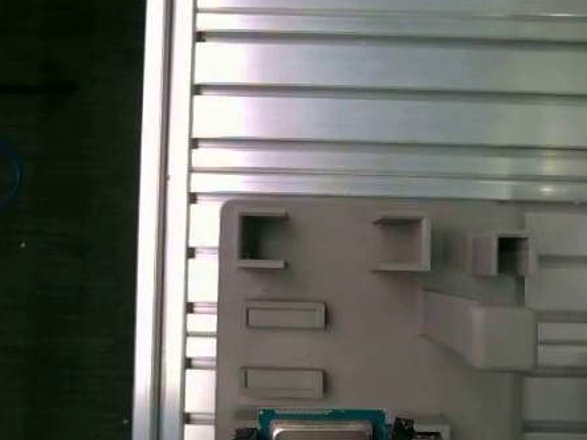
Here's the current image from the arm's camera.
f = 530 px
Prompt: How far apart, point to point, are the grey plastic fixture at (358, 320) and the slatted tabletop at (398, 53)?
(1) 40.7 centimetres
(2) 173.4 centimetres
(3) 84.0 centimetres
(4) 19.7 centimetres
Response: 4

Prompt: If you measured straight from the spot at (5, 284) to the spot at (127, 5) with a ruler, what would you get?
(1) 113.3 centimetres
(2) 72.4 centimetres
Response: 2

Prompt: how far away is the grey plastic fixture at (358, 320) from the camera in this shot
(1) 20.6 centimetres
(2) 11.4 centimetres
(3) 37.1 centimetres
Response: 3

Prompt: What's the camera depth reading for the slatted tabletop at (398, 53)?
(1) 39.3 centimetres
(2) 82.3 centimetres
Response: 1

